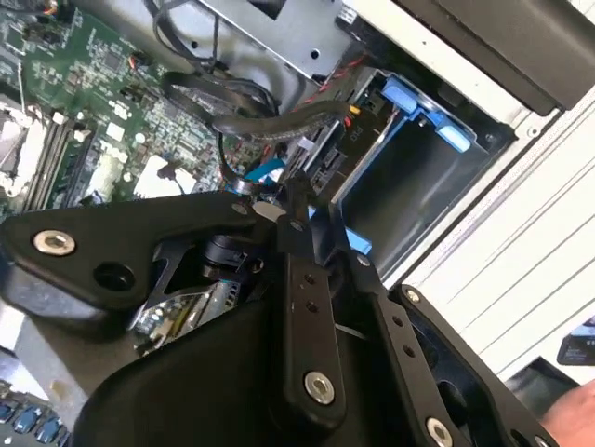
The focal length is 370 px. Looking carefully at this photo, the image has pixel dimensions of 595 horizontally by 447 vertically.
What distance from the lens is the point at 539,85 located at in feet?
0.476

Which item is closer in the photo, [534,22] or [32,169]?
[534,22]

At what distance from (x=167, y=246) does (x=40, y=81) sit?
0.316 m

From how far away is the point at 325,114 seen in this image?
0.166 meters

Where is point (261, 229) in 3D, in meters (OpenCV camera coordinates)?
(-0.011, 0.002, 0.117)

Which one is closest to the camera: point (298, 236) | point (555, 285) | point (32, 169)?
point (298, 236)

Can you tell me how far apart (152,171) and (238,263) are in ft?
0.828

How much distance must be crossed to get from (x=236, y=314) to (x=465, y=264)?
340mm

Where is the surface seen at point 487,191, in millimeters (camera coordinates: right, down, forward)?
(89, -14, 170)

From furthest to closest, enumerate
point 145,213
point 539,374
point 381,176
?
point 539,374, point 381,176, point 145,213

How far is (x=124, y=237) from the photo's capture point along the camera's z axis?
0.080 m

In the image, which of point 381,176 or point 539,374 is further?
point 539,374

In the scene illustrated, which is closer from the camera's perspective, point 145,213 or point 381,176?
point 145,213

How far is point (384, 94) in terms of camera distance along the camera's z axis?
0.535 feet

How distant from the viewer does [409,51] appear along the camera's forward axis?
14.5 centimetres

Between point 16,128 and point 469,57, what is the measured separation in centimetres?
36.9

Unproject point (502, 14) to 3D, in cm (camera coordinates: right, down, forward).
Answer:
(7.8, -7.8, 13.8)

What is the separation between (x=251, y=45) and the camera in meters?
0.296

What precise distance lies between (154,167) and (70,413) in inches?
11.45

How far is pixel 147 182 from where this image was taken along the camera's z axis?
33.5 centimetres

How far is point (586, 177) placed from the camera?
32.1cm

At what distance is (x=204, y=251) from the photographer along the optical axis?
0.106 metres

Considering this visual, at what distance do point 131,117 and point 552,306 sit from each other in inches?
17.87
